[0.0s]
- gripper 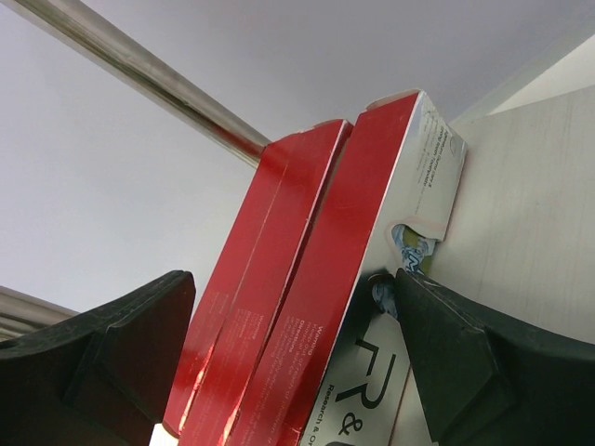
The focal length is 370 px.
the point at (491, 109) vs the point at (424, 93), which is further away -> the point at (491, 109)
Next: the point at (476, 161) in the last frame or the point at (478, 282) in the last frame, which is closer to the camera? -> the point at (478, 282) in the last frame
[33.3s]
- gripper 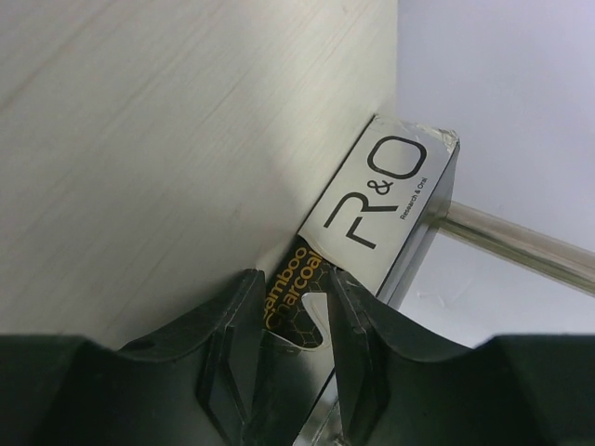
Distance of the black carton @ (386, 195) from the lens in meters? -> 0.166m
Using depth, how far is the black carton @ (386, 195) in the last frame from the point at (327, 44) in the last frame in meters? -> 0.070m
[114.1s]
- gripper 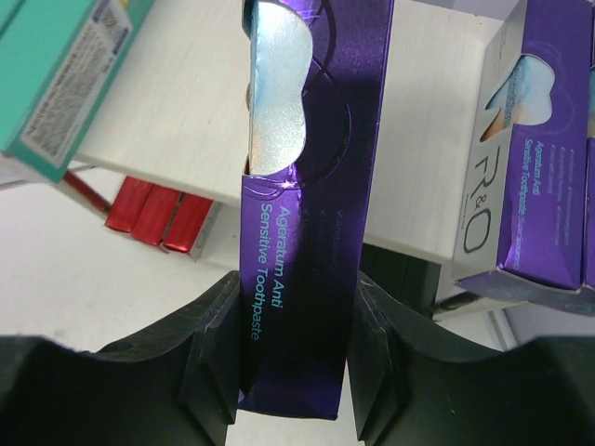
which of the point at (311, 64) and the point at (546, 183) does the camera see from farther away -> the point at (546, 183)
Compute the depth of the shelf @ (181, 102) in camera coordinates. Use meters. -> 0.250m
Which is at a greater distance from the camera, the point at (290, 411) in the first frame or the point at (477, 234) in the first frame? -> the point at (477, 234) in the first frame
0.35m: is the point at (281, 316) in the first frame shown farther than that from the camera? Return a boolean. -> false
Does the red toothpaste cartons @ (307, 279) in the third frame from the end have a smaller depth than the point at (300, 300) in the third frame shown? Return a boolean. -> false
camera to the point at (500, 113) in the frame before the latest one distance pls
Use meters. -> 0.308m
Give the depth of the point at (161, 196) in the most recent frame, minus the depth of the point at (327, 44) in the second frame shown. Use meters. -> 0.348m
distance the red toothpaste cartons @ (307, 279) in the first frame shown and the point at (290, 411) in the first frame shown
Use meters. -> 0.053m
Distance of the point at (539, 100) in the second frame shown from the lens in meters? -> 0.294m
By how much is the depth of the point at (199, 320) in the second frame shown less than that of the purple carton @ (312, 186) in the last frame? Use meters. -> 0.023m
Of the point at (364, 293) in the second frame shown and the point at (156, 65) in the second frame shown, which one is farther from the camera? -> the point at (364, 293) in the second frame shown
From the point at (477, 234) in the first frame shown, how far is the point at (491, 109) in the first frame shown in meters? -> 0.156m
